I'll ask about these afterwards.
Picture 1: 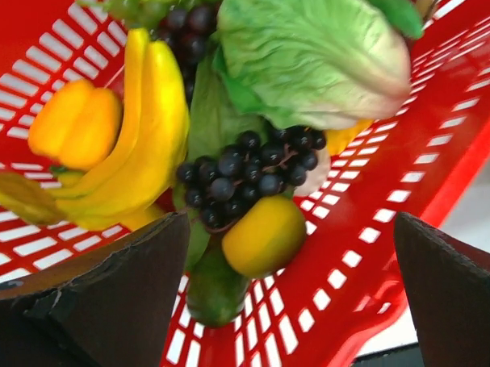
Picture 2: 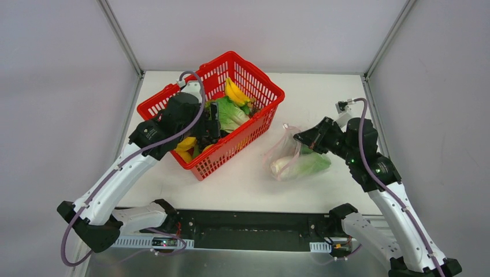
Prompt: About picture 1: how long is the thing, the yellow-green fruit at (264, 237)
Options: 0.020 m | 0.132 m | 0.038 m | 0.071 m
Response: 0.071 m

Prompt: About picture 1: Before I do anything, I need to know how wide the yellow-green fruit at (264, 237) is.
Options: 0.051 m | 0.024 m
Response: 0.051 m

